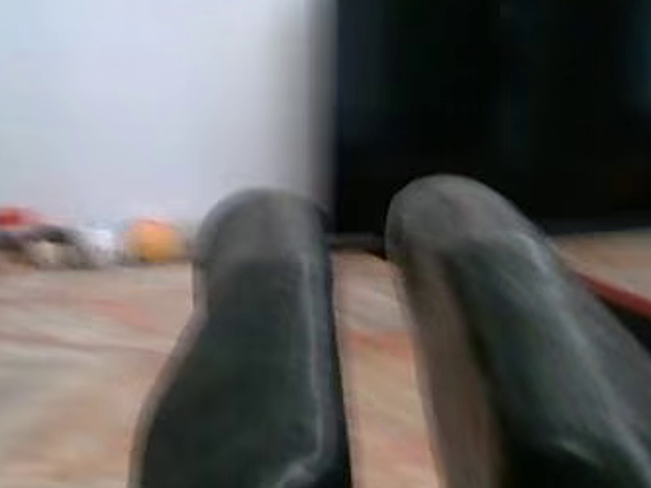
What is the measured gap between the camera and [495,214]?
0.09 metres

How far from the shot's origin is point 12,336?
75.4 cm

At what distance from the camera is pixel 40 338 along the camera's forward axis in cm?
75.0

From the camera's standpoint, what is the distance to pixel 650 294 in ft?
3.00
